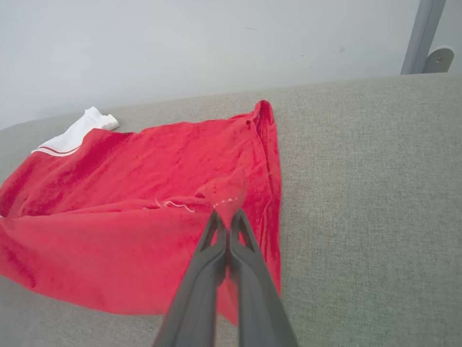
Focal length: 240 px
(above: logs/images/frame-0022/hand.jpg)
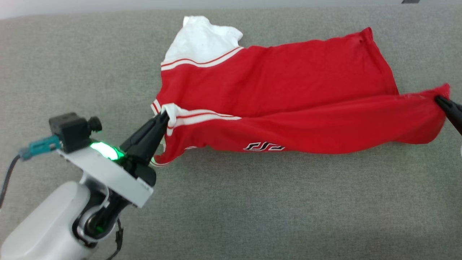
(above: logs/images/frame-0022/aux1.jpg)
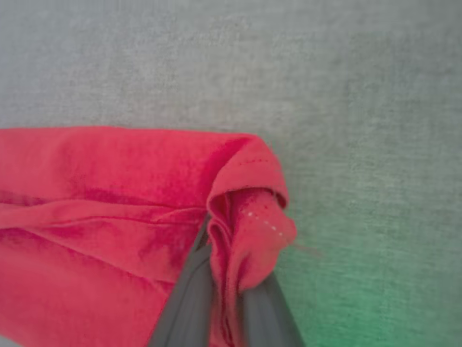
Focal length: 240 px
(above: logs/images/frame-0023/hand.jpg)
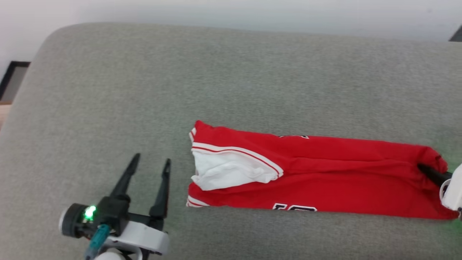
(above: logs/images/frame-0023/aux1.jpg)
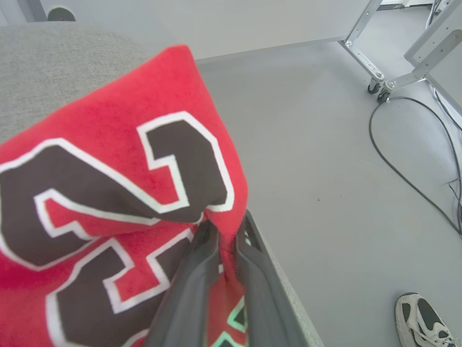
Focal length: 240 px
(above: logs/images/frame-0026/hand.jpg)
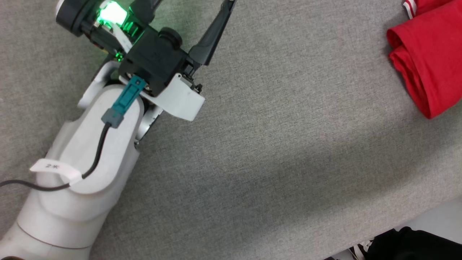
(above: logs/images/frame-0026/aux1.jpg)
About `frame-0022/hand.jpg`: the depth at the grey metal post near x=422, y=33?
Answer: about 0.38 m
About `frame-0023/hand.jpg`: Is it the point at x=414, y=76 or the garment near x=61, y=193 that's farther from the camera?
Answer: the garment near x=61, y=193
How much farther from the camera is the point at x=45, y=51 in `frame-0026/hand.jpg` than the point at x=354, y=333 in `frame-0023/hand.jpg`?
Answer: 0.15 m
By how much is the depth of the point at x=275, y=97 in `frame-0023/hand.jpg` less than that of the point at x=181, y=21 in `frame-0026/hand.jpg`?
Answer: 0.41 m
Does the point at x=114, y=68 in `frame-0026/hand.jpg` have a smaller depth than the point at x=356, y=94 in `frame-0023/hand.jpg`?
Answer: no
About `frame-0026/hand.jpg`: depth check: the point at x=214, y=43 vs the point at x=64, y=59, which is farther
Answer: the point at x=214, y=43
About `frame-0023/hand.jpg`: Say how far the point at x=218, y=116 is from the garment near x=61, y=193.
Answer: about 0.10 m
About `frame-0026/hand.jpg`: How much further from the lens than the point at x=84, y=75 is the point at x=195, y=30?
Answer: about 0.33 m
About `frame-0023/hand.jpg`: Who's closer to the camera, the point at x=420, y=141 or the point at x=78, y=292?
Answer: the point at x=420, y=141
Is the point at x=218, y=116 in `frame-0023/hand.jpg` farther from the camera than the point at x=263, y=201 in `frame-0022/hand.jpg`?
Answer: no
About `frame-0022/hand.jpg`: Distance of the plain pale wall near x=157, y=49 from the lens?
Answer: about 0.48 m
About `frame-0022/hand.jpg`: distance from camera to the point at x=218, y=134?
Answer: about 0.28 m
